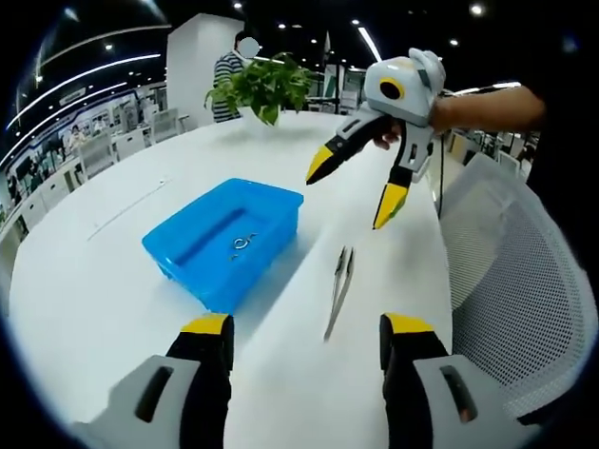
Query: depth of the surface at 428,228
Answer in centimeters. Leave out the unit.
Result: 29.3
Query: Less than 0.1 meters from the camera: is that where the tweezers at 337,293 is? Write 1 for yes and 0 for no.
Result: 0
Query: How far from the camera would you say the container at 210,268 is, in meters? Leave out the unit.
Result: 0.212
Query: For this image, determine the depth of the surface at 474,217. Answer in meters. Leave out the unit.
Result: 0.253
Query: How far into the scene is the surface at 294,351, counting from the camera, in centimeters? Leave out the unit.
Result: 14.6
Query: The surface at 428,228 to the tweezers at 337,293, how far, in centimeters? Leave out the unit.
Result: 21.5
